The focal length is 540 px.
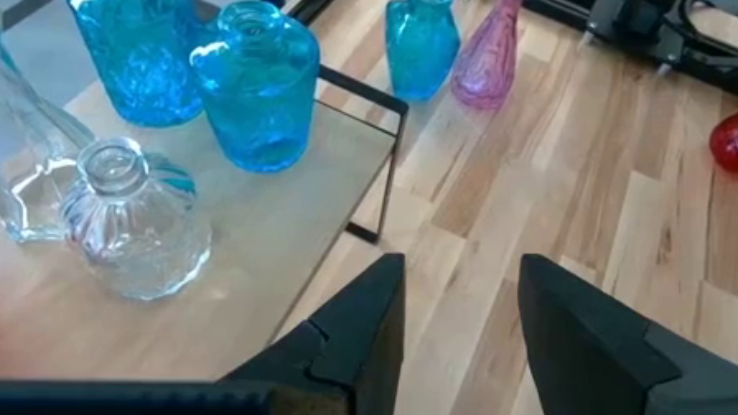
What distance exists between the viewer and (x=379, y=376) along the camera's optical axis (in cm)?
7.4

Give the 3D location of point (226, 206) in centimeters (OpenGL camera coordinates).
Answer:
(-8.4, 0.1, -32.7)

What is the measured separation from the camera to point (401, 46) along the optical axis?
0.522 metres

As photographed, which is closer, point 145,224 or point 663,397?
point 663,397

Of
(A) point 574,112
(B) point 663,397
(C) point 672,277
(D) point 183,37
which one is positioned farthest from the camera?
(A) point 574,112

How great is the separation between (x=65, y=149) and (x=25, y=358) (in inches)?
4.01

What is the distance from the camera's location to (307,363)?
2.52 inches

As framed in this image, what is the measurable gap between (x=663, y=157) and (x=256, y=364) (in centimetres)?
62.1

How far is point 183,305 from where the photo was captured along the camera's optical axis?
0.963 ft

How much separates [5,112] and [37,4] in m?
1.952

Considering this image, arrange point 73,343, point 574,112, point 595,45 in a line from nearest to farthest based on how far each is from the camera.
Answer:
point 73,343, point 574,112, point 595,45

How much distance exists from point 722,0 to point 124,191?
2.729 meters

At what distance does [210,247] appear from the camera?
311mm

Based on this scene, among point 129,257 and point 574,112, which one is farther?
point 574,112

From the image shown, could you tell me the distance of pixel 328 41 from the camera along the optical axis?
62.9cm

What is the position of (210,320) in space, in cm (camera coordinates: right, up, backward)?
(-8.2, -5.9, -29.0)

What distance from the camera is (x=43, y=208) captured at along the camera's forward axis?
0.949 feet

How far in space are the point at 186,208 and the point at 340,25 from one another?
1.435ft

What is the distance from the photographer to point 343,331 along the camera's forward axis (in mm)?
72

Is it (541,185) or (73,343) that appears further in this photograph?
(541,185)

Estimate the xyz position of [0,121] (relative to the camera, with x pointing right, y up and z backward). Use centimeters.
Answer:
(-16.0, 3.8, -24.7)

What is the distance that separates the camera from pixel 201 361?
279mm

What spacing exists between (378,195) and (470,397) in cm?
20.2
